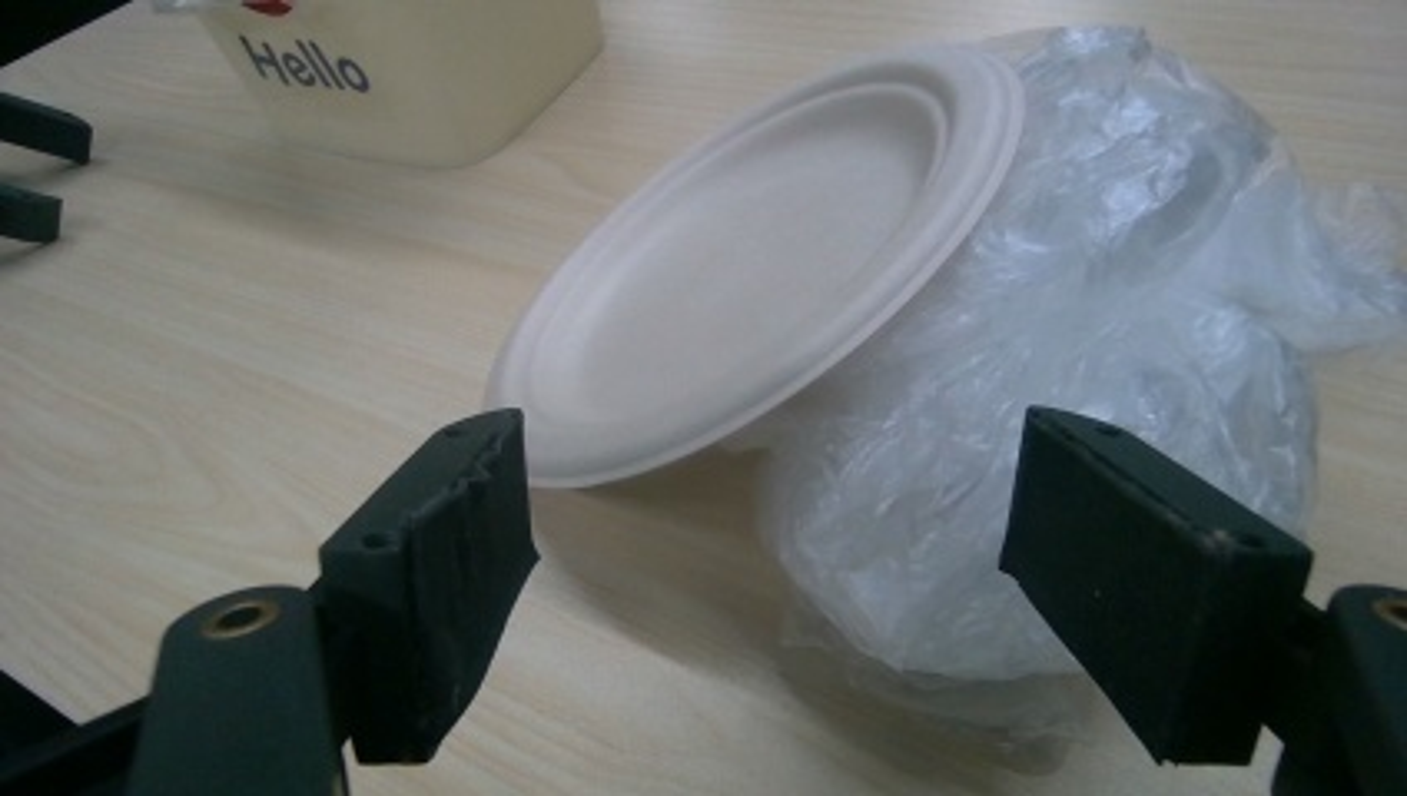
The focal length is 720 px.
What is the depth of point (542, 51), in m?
0.34
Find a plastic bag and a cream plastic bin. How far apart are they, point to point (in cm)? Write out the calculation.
Plastic bag: pixel (1149, 280), depth ~ 15.1 cm
Cream plastic bin: pixel (406, 81), depth ~ 29.9 cm
Difference in the image plane ~ 24.2 cm
Depth difference = 29.9 - 15.1 = 14.8 cm
Straight-line distance = sqrt(difference in the image plane**2 + depth difference**2) = sqrt(24.2**2 + 14.8**2) = 28.4 cm
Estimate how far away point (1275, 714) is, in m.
0.07
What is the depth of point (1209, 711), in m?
0.07
